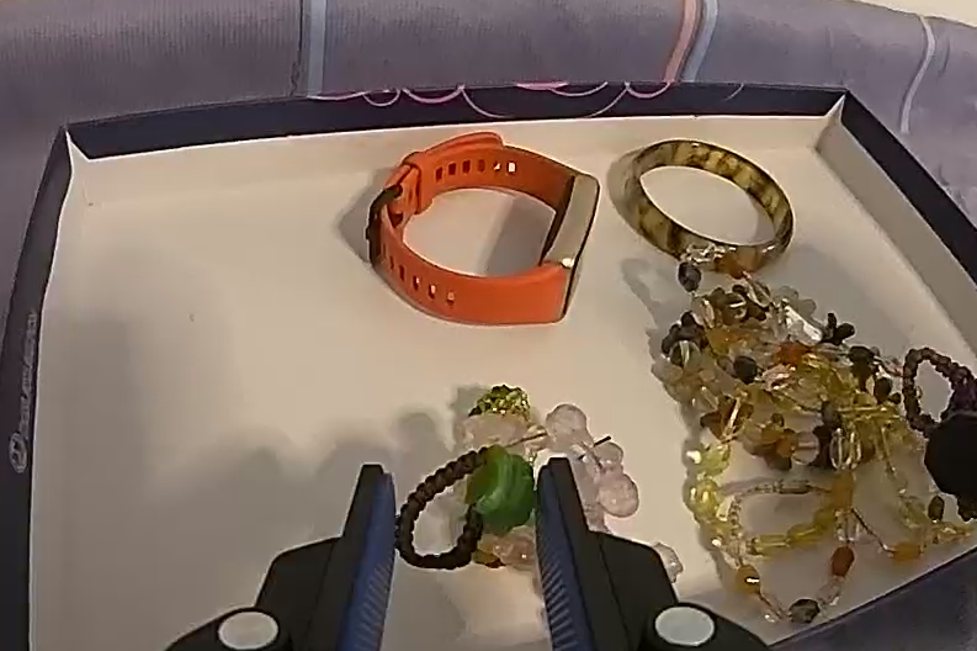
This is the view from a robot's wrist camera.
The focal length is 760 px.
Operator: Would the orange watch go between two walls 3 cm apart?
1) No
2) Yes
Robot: 1
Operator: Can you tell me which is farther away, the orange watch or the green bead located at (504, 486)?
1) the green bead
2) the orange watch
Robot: 2
